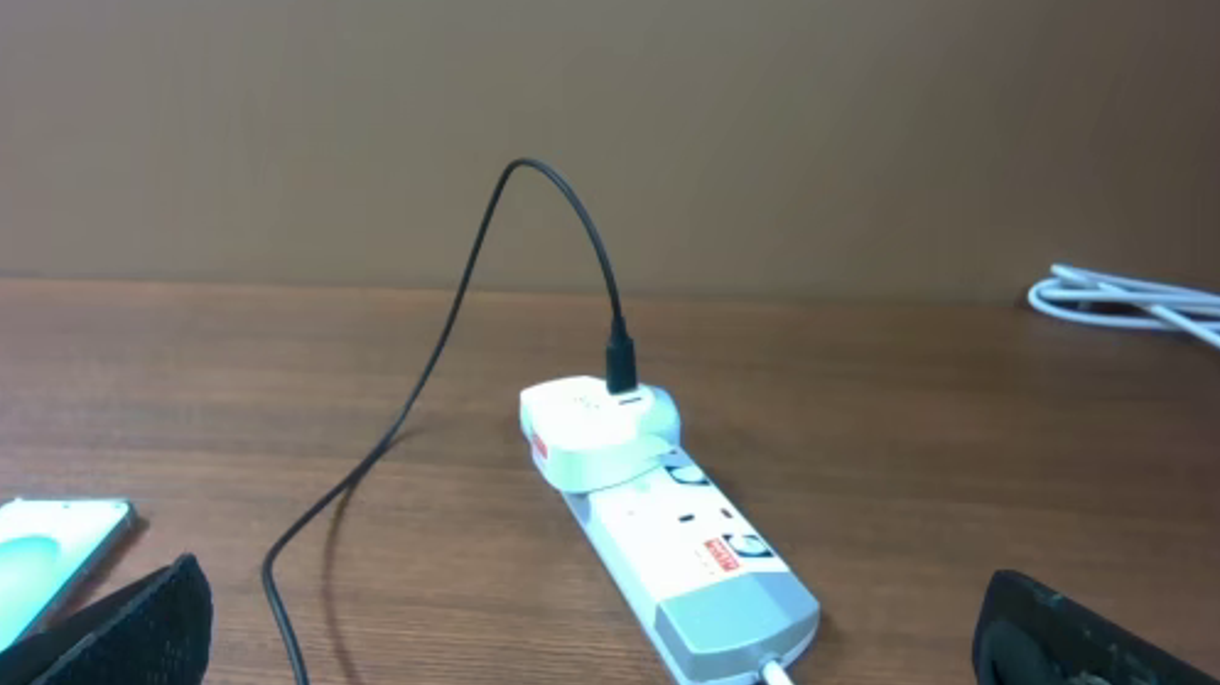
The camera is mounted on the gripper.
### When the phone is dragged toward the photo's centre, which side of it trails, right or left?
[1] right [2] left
[2]

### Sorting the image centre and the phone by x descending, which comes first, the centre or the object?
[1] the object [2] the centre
[2]

